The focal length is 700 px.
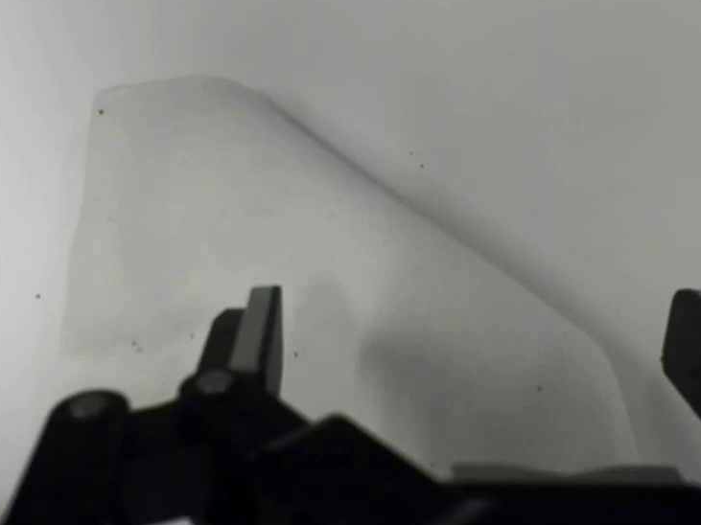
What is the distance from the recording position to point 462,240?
8.62 inches

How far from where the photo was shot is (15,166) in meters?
0.24

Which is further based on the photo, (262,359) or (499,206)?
(499,206)

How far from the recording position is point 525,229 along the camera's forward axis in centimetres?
21.6

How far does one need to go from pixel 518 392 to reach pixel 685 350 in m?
0.07

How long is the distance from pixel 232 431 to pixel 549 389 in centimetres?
13.8

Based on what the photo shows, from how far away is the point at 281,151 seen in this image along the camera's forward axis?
0.23 m

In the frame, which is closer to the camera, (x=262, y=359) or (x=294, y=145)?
(x=262, y=359)

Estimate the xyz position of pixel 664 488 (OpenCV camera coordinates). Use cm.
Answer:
(4.3, 3.1, 9.9)

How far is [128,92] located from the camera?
233 millimetres

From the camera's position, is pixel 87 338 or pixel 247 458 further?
pixel 87 338

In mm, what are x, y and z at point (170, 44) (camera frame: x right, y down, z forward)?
(-60, -73, 232)

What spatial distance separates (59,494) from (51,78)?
0.617ft

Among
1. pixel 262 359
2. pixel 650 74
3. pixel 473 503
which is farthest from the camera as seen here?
pixel 650 74

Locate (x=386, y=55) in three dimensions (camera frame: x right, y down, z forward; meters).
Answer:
(0.011, -0.066, 0.220)

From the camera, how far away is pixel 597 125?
0.21 meters

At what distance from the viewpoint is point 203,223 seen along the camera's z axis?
9.07 inches

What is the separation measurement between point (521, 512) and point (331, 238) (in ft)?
0.48

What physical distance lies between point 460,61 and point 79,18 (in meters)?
0.13

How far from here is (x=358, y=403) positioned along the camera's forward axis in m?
0.23

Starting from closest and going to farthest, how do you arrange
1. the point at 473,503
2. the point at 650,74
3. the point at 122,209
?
1. the point at 473,503
2. the point at 650,74
3. the point at 122,209

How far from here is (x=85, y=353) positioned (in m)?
0.24

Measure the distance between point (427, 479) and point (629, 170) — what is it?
0.498ft
